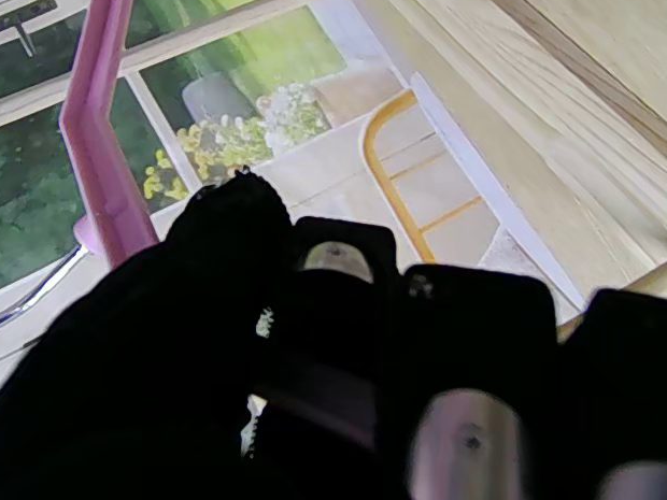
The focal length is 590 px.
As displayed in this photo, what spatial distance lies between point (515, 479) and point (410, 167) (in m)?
0.488

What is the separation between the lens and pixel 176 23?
1.738 feet

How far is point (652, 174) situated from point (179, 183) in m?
0.341

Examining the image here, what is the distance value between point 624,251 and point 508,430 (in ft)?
1.019

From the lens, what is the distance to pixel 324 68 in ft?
1.826

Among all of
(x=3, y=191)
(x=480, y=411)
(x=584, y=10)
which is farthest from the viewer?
(x=3, y=191)

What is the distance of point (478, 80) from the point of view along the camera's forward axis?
14.14 inches

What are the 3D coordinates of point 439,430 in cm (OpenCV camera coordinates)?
(1.4, 2.4, 8.3)

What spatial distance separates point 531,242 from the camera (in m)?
0.517

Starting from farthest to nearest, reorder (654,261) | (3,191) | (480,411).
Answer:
(3,191) > (654,261) > (480,411)

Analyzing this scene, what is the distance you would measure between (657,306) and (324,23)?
531 mm

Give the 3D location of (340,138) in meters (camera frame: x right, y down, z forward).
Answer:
(0.005, -0.104, 0.543)

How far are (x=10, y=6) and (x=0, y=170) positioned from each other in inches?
6.64

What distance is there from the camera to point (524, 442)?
8.3cm

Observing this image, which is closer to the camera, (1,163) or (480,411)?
(480,411)

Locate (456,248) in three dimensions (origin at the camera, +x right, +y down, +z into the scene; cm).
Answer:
(10.7, -0.3, 54.1)

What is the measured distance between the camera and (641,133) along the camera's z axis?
0.274m

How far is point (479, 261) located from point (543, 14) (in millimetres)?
280

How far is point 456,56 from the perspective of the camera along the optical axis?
0.363 metres

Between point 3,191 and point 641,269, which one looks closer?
point 641,269

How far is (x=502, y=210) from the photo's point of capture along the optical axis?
1.741 feet

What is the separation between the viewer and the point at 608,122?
0.286 meters
